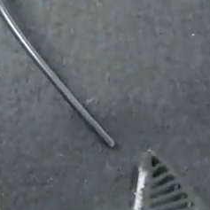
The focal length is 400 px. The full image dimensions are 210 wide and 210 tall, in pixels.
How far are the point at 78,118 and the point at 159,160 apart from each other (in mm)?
51

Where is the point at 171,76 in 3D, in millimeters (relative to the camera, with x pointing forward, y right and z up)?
(170, 26, 11)

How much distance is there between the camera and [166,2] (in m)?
0.173

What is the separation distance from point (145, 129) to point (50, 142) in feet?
0.126

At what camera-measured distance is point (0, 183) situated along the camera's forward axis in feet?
0.521

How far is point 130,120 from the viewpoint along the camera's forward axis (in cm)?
16.7

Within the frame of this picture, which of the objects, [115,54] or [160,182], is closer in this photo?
[160,182]

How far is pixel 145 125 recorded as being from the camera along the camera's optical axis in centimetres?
16.7

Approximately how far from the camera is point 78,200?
161 mm

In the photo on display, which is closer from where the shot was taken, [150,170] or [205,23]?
[150,170]

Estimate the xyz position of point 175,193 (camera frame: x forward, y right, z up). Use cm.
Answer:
(11.0, 1.8, -2.3)

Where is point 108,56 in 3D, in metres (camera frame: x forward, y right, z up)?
(0.169, 0.001, 0.020)

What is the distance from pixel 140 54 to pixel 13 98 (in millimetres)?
55

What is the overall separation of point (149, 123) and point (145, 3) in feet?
0.163

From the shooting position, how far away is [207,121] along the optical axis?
0.169 metres

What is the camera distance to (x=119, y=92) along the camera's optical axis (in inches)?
6.59

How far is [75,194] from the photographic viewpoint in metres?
0.161

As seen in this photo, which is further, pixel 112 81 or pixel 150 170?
pixel 112 81

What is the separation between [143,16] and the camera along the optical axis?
172mm

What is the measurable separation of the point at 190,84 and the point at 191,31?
2.2cm
